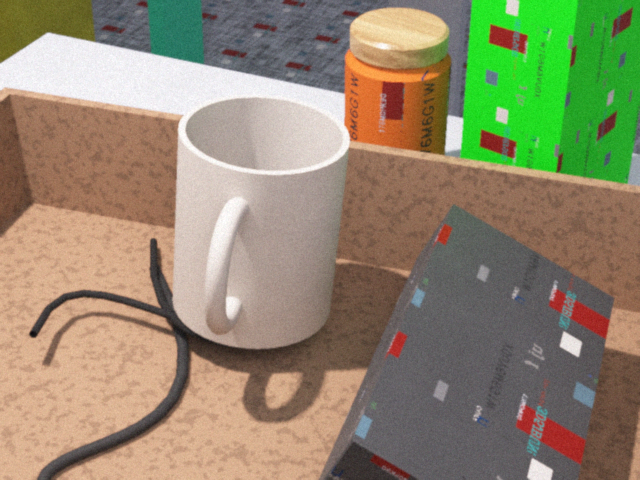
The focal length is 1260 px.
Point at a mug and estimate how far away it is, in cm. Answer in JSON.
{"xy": [260, 217], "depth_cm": 57.5}
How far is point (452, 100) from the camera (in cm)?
242.3
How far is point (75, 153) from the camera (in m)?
0.727
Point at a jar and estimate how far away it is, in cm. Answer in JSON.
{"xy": [398, 80], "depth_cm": 69.5}
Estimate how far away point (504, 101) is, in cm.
65.8
